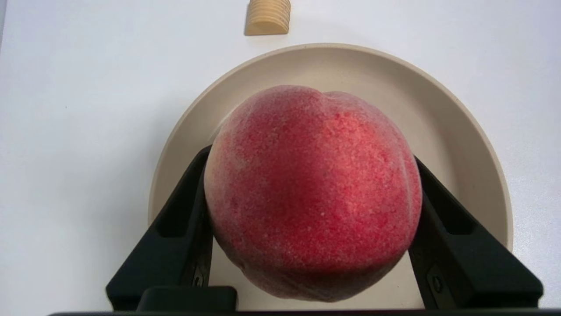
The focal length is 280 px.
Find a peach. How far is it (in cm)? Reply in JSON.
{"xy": [312, 181], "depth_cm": 6.7}
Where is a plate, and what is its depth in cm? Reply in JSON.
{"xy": [357, 70], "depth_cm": 20.0}
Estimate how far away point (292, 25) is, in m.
0.24
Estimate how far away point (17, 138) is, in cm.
26.6
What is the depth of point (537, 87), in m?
0.19
